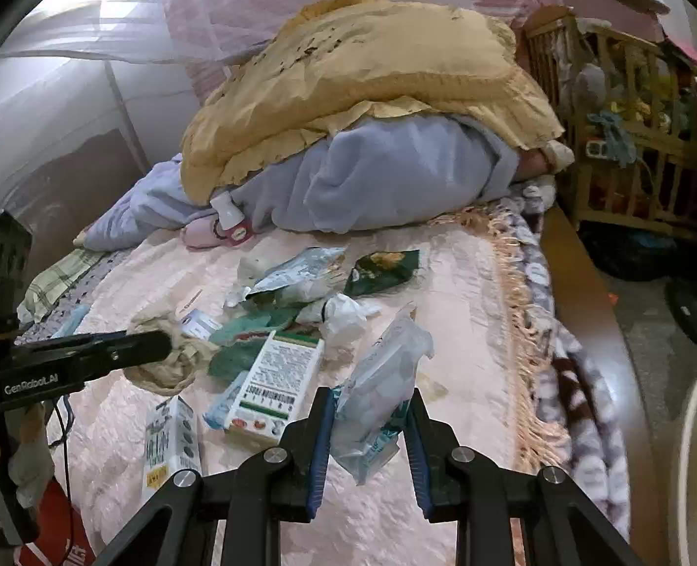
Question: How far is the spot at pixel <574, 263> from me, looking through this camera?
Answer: roughly 265 mm

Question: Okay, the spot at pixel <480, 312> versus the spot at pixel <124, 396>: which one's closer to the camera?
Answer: the spot at pixel <480, 312>

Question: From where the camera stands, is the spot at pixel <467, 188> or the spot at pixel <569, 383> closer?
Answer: the spot at pixel <569, 383>

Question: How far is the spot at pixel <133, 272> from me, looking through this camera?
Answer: roughly 661 mm

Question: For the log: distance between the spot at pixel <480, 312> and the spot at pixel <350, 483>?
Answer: roughly 171 mm

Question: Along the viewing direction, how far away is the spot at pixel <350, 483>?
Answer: roughly 161 mm

